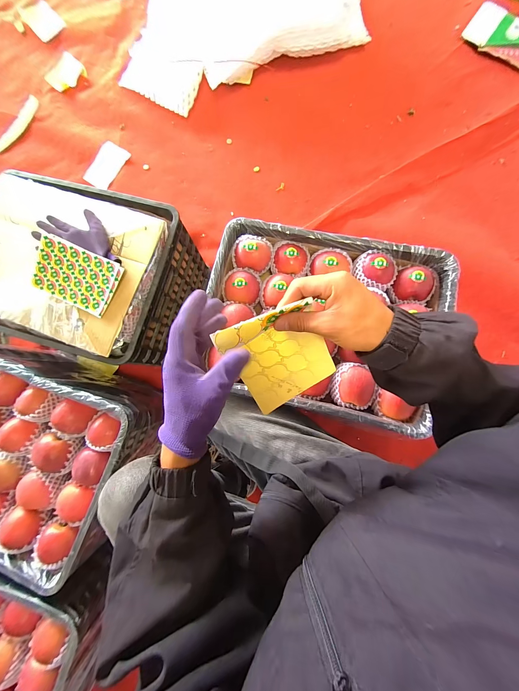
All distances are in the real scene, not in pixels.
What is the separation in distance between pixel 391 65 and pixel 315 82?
0.294m

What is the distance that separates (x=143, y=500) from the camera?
0.272 meters

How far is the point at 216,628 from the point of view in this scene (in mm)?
249

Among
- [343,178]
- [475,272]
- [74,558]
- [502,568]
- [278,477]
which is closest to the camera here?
[502,568]

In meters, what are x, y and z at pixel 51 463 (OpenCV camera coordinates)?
(-0.452, 0.256, 0.543)

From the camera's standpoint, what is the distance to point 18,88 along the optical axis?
3.413ft

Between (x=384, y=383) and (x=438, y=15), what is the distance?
151.6 cm

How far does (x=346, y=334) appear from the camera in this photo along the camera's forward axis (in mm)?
254

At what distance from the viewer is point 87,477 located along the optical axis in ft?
1.735

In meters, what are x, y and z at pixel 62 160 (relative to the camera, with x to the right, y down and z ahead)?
(-0.772, -0.727, 0.981)

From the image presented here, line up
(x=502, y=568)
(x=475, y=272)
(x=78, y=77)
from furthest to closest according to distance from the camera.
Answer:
(x=78, y=77) → (x=475, y=272) → (x=502, y=568)

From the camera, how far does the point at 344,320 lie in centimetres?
24.9

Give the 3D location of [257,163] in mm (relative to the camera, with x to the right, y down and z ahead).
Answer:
(-6, -658, 905)

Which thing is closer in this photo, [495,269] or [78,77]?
[495,269]

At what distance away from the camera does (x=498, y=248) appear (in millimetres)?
802

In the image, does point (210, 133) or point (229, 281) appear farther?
point (210, 133)

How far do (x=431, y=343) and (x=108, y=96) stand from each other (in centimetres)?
143.7

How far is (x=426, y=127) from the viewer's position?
0.889 metres

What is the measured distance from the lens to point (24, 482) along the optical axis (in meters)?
0.542

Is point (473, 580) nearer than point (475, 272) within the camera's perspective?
Yes

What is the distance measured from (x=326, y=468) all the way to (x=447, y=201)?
0.969m

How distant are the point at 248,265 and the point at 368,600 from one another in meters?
0.537

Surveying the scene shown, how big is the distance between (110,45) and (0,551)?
5.639 feet
